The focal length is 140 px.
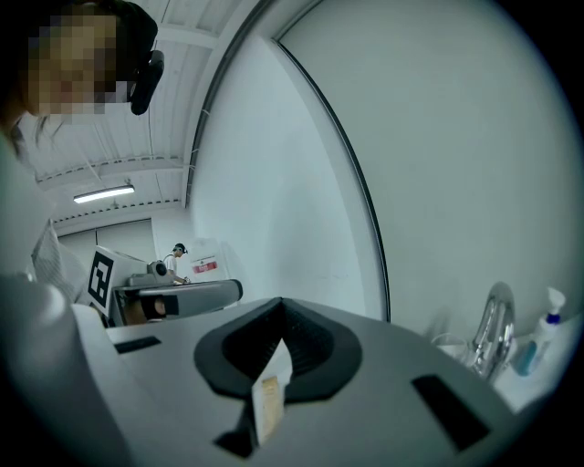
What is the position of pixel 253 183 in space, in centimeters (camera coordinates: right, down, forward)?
(-17.0, -21.9, 59.6)

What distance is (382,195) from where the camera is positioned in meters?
0.367

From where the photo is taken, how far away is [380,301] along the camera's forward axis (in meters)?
0.381

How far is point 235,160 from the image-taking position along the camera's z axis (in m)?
0.702

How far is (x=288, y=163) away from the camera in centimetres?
42.4

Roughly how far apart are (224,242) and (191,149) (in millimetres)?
1482

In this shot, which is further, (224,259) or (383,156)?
(224,259)

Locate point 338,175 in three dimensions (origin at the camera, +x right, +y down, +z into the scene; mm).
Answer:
(126, -147, 333)

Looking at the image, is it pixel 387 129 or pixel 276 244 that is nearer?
pixel 387 129

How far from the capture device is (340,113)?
0.399 m

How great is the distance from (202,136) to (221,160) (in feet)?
3.371

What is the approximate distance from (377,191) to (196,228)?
279.1cm

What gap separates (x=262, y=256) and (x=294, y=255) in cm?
22.0

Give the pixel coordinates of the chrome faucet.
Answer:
(491, 328)

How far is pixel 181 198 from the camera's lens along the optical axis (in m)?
2.980

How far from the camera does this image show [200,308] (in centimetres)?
11.1

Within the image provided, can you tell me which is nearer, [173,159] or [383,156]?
[383,156]

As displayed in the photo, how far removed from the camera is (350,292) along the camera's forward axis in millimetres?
333
